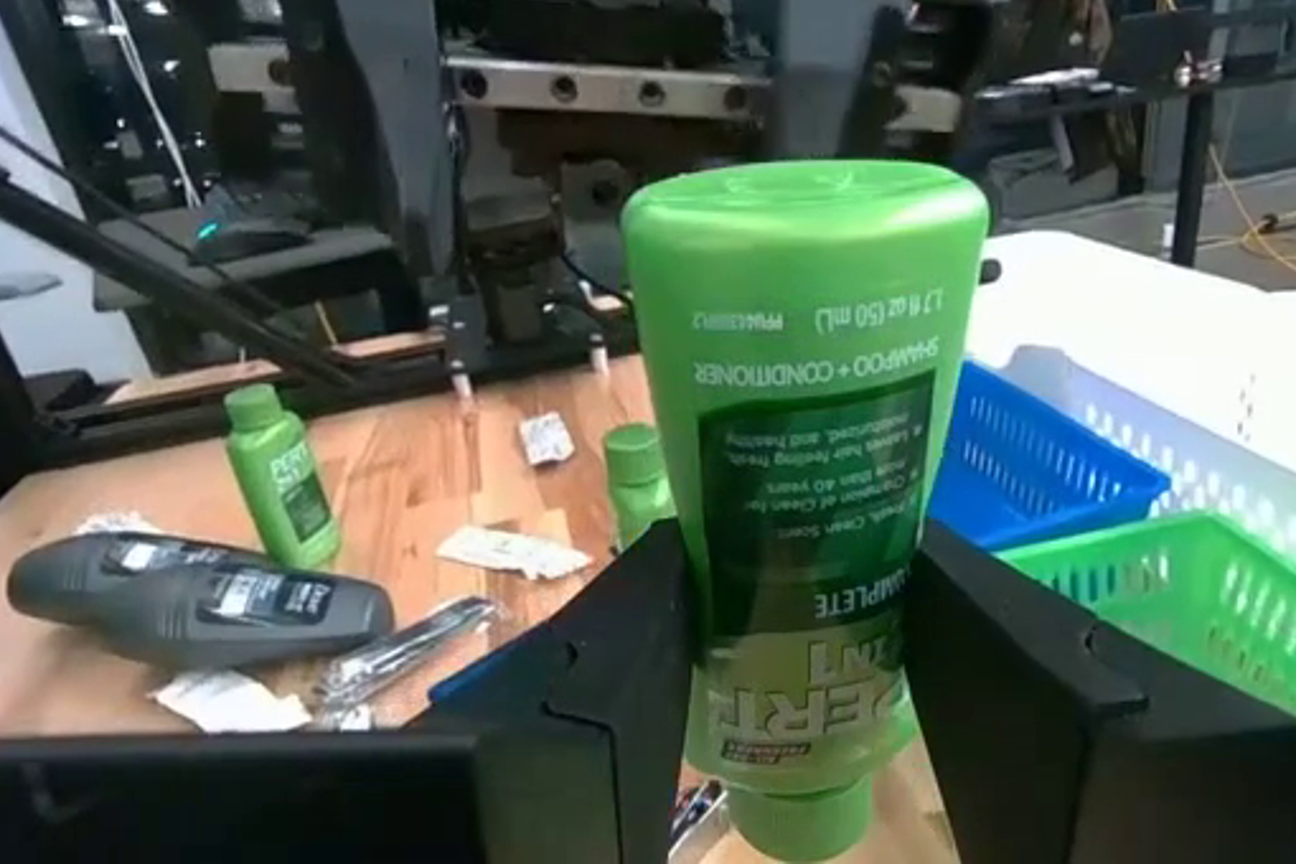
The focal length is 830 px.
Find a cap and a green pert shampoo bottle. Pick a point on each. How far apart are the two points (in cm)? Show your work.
Cap: pixel (801, 827), depth ~ 11.0 cm
Green pert shampoo bottle: pixel (801, 257), depth ~ 7.9 cm
Offset in the image plane ~ 7.1 cm
Depth offset = 11.0 - 7.9 = 3.1 cm
Distance = sqrt(offset in the image plane**2 + depth offset**2) = sqrt(7.1**2 + 3.1**2) = 7.7 cm
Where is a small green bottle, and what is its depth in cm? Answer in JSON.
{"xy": [270, 456], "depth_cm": 39.5}
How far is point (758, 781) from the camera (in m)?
0.106
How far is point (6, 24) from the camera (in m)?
2.763
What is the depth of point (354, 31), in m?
0.156
